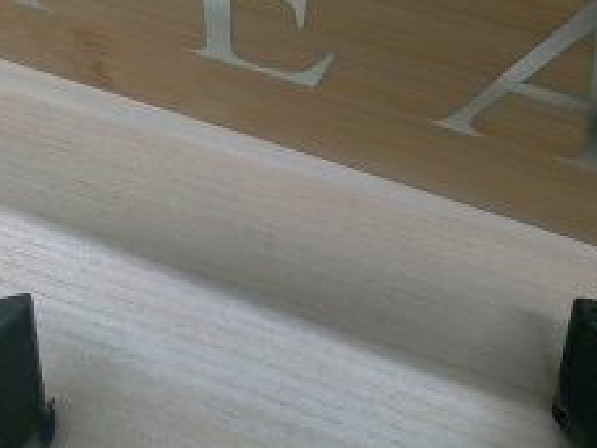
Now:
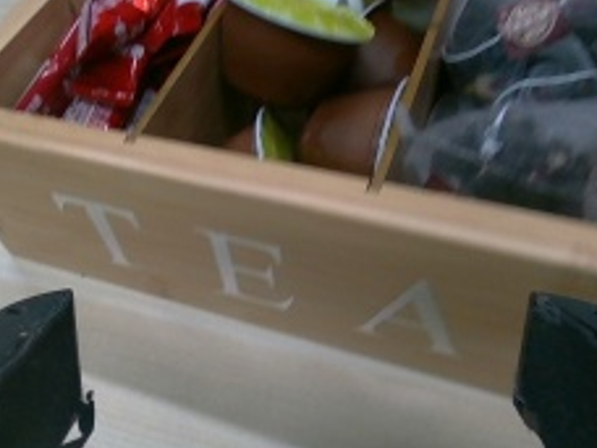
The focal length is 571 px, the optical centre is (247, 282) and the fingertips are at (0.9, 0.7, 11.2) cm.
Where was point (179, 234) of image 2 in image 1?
out of view
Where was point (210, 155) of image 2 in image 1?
out of view
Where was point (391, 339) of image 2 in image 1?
[502, 142]
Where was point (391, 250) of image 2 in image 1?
out of view
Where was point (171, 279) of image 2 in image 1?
[112, 32]
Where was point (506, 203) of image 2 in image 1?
out of view
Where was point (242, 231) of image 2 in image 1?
out of view
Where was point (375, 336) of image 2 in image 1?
[472, 138]
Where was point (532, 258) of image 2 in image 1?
out of view
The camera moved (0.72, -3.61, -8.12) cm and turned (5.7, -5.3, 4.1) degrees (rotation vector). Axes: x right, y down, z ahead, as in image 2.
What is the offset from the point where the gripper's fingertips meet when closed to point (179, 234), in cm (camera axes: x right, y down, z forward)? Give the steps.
Same point in image 1: out of view, so can't triangulate
Estimated depth ≈ 17.6 cm
Right of the camera = (x - centre x) · depth / focal length = (179 - 247) · 17.6 / 571 = -2.1 cm
Down from the camera = (y - centre y) · depth / focal length = (234 - 282) · 17.6 / 571 = -1.5 cm
Offset = (right, down, depth) - fingertips = (-2.1, -1.5, 17.6) - (0.9, 0.7, 11.2) = (-3.0, -2.2, 6.4) cm
If I closed now, would that point be between the fingertips? no
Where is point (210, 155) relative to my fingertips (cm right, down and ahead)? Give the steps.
Same point in image 1: out of view, so can't triangulate
Estimated depth ≈ 15.4 cm
Right of the camera = (x - centre x) · depth / focal length = (210 - 247) · 15.4 / 571 = -1.0 cm
Down from the camera = (y - centre y) · depth / focal length = (155 - 282) · 15.4 / 571 = -3.4 cm
Offset = (right, down, depth) - fingertips = (-1.0, -3.4, 15.4) - (0.9, 0.7, 11.2) = (-1.9, -4.1, 4.2) cm
If I closed now, would that point be between the fingertips? no
